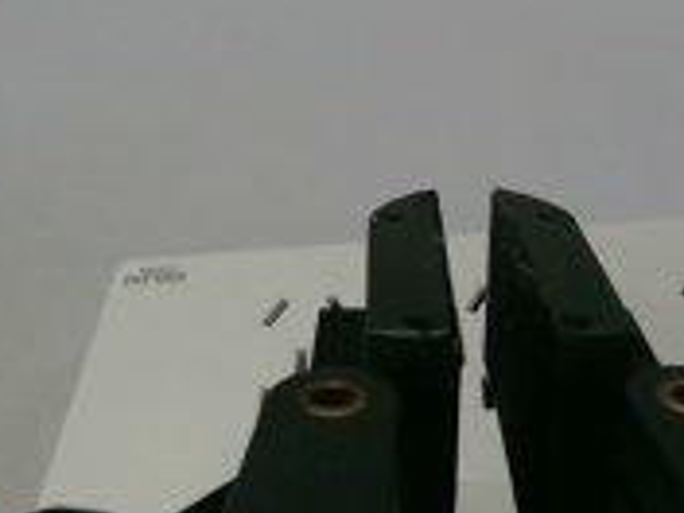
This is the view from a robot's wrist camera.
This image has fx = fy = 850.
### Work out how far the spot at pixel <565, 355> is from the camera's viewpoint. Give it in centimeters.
about 7.5 centimeters

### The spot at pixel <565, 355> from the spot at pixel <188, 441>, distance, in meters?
about 0.108 meters

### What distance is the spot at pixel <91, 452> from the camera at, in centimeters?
about 16.9 centimeters

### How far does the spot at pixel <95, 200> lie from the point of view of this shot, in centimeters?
about 25.9 centimeters

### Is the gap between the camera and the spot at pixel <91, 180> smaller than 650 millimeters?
yes

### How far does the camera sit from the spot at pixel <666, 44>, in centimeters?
about 26.6 centimeters

